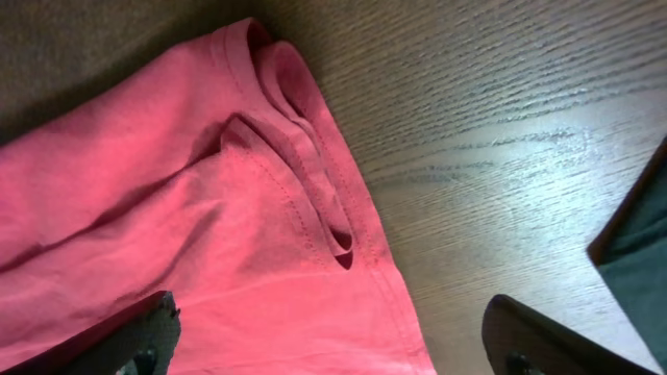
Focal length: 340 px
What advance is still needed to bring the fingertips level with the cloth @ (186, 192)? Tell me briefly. 6.8 cm or so.
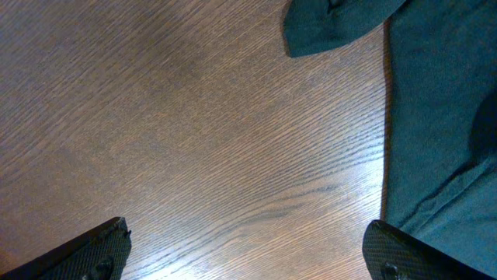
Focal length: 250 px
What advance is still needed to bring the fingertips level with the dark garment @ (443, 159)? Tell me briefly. 10.8 cm or so.
